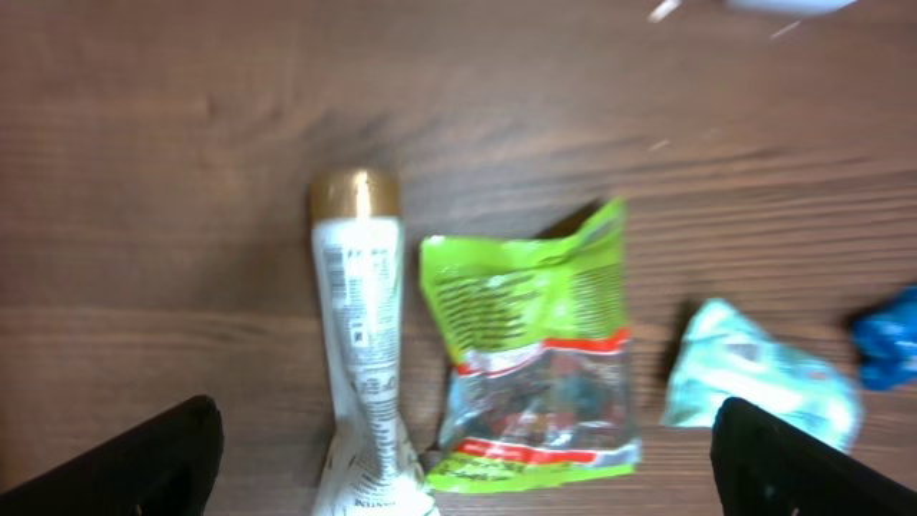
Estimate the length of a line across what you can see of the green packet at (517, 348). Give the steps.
Physical span ≈ 10.6 cm
Edge pixels: (448, 354), (628, 341)
Span in pixels = √((628 - 448)² + (354 - 341)²) = 180 px
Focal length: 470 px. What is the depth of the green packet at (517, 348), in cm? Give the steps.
Distance from the camera = focal length × physical span / span in pixels = 470 × 10.6 / 180 = 27.7 cm
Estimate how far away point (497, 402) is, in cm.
26.9
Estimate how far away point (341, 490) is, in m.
0.241
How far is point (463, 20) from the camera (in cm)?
28.4
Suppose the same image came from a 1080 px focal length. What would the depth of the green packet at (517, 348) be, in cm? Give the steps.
Distance from the camera = focal length × physical span / span in pixels = 1080 × 10.6 / 180 = 63.6 cm
